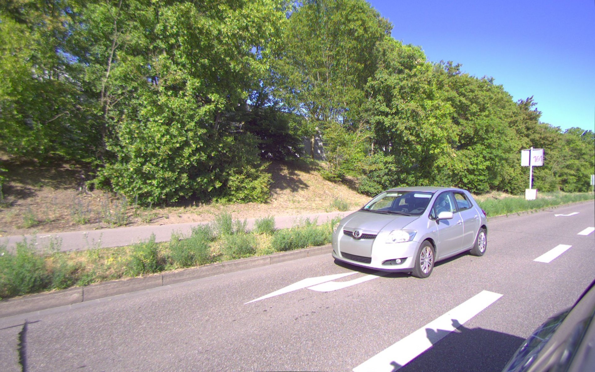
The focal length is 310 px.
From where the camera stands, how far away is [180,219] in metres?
9.17

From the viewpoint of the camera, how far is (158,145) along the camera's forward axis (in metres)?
9.17

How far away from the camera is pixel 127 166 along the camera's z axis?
8873 mm

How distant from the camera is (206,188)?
10763 millimetres

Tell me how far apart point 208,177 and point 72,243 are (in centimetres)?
567

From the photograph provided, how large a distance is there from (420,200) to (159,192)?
7.53 metres

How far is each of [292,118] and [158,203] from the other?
903 centimetres

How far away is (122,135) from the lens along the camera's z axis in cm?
895

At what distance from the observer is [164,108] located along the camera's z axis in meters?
9.09

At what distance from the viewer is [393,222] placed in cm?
523

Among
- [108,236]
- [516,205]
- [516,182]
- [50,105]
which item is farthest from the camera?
[516,182]

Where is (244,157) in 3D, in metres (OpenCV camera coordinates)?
(-1.96, -0.98, 12.36)

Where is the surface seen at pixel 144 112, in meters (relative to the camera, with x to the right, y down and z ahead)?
(-4.42, -2.00, 9.13)

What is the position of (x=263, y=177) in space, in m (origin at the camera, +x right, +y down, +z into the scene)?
(-1.19, -0.18, 12.24)

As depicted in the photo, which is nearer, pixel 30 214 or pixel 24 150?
pixel 30 214

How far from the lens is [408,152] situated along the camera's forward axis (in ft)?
60.0

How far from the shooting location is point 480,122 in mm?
24688

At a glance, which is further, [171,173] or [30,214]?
[171,173]

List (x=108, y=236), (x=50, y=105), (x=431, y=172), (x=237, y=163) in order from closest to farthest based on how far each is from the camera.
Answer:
(x=108, y=236) → (x=50, y=105) → (x=237, y=163) → (x=431, y=172)

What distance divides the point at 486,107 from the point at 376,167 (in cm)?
1858

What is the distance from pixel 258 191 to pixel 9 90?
7.53m

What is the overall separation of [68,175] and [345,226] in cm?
916

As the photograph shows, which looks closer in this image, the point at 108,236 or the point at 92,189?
the point at 108,236
